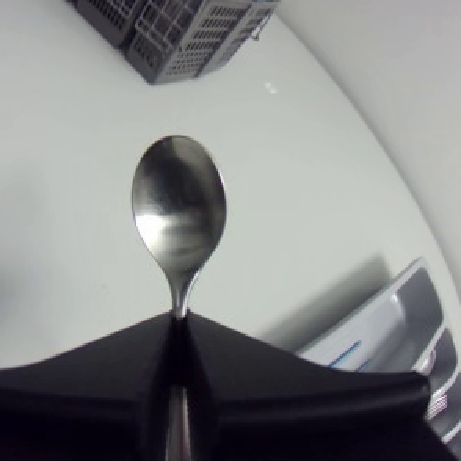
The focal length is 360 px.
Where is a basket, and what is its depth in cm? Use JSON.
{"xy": [199, 18], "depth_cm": 26.4}
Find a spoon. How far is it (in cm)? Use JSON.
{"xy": [177, 190], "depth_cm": 10.5}
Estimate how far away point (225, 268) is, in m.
0.28
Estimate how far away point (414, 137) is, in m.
0.56
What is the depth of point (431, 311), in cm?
35.0
